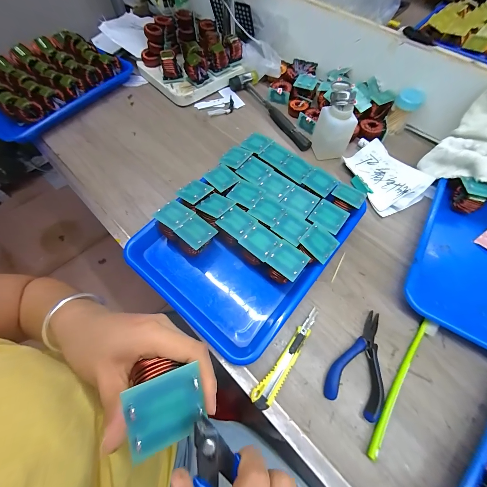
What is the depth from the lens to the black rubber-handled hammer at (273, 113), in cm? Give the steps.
Opposite edges: (232, 77), (311, 145)
Actual size across the line of sight: about 23.1 cm
Size in the image = sqrt((311 - 232)^2 + (145 - 77)^2) = 104 px
Focal length: about 230 px
Depth = focal length * actual size / size in the image = 230 * 23.1 / 104 = 51.1 cm
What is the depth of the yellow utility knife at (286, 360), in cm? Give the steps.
Opposite edges: (317, 311), (251, 402)
Actual size across the line of sight: about 14.5 cm
Size in the image = sqrt((317 - 251)^2 + (402 - 311)^2) = 112 px
Depth = focal length * actual size / size in the image = 230 * 14.5 / 112 = 29.8 cm
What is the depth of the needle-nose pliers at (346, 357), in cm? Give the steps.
Opposite edges: (372, 310), (372, 423)
Actual size across the line of sight: about 14.5 cm
Size in the image = 423 - 310 = 113 px
Depth = focal length * actual size / size in the image = 230 * 14.5 / 113 = 29.5 cm
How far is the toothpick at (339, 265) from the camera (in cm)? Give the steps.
Opposite edges: (345, 252), (331, 283)
Actual size across the line of sight: about 5.3 cm
Size in the image = sqrt((345 - 331)^2 + (283 - 252)^2) = 34 px
Depth = focal length * actual size / size in the image = 230 * 5.3 / 34 = 35.9 cm
